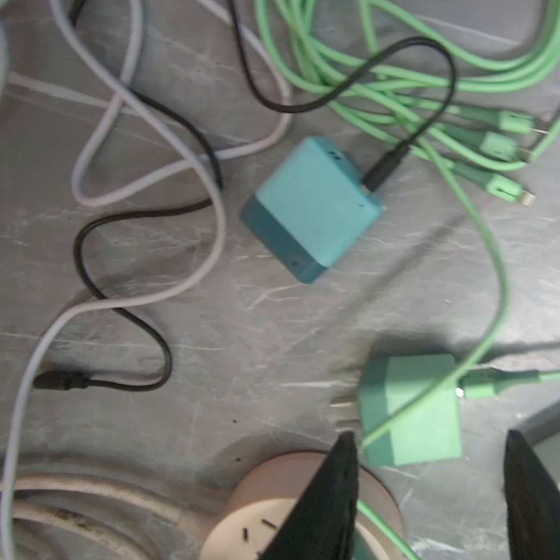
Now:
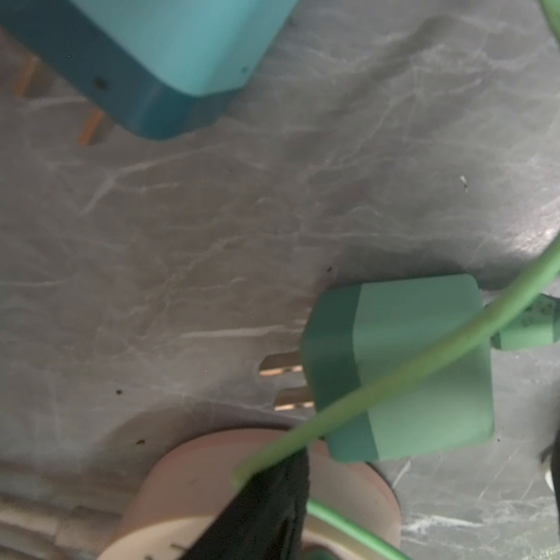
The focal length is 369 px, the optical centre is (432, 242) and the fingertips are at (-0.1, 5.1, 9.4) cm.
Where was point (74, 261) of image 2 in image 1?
[233, 337]
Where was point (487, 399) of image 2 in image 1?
[458, 428]
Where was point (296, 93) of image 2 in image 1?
[365, 256]
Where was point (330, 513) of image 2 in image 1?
[364, 506]
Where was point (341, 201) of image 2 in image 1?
[382, 310]
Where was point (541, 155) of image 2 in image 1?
[487, 289]
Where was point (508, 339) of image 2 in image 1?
[469, 391]
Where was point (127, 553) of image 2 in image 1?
[232, 525]
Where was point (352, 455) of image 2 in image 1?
[378, 462]
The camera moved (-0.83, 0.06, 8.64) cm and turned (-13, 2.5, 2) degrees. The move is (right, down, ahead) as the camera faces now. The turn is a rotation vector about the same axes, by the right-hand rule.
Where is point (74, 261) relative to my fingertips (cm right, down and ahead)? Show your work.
Match in image 1: (233, 337)
Lens distortion: small
Corrected for the turn = (233, 337) rotated by (13, -2.5, -2) degrees = (221, 260)
Shift in x = 221 - 74 = 147 px
Pixels from centre = 221 - 432 = -211 px
Depth = (focal length × move right - pixels from centre × move ahead) / shift = (369 × (-0.83) - (-211) × 8.64) / 147 = (-306.27 - (-1823.04)) / 147 = 1516.77 / 147 = 10.3 cm
Right of the camera = (x - centre x) × depth / focal length = (74 - 432) × 10.3 / 369 = -10.0 cm
Down from the camera = (y - centre y) × depth / focal length = (261 - 242) × 10.3 / 369 = 0.5 cm
Offset = (right, down, depth) - fingertips = (-10.0, 0.5, 10.3) - (-0.1, 5.1, 9.4) = (-9.9, -4.6, 0.9) cm
Is that point where the fingertips would close? no
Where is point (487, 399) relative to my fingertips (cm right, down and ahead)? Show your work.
Match in image 1: (458, 428)
Lens distortion: small, but non-square pixels can throw off triangulation
Estimated depth ≈ 9.3 cm
Right of the camera ≈ 1.4 cm
Down from the camera ≈ 3.7 cm
Offset = (right, down, depth) - fingertips = (1.4, 3.7, 9.3) - (-0.1, 5.1, 9.4) = (1.5, -1.4, -0.1) cm
Is that point where the fingertips would close? maybe
